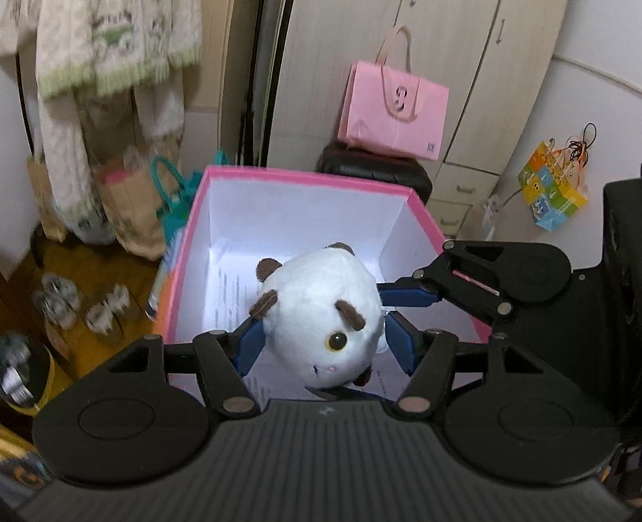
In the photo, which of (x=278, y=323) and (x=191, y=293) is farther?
(x=191, y=293)

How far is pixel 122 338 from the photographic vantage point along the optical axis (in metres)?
0.814

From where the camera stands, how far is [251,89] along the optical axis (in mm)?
1029

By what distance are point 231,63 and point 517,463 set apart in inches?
44.73

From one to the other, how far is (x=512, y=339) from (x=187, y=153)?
1.199m

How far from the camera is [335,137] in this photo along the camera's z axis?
96.7 cm

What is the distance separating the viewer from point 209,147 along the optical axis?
1.047 meters

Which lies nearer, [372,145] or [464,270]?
[464,270]

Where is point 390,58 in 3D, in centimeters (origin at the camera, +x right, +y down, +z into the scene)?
(20.9, -59.5, 78.9)

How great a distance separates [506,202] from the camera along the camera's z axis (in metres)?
1.137

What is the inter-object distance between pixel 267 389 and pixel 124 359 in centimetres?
17.2

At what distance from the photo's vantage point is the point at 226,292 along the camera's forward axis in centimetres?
28.1

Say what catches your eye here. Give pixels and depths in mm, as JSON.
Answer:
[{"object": "open pink box", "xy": [305, 177], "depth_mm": 268}, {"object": "black case", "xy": [373, 173], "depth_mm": 854}, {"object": "pink paper bag", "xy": [393, 109], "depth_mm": 808}, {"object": "round white plush toy", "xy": [317, 321], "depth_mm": 133}]

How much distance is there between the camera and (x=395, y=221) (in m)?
0.315

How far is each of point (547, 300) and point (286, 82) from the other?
912 mm

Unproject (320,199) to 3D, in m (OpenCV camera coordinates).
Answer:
(-0.003, -0.046, 0.283)

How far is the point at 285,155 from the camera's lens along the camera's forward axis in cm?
99.5
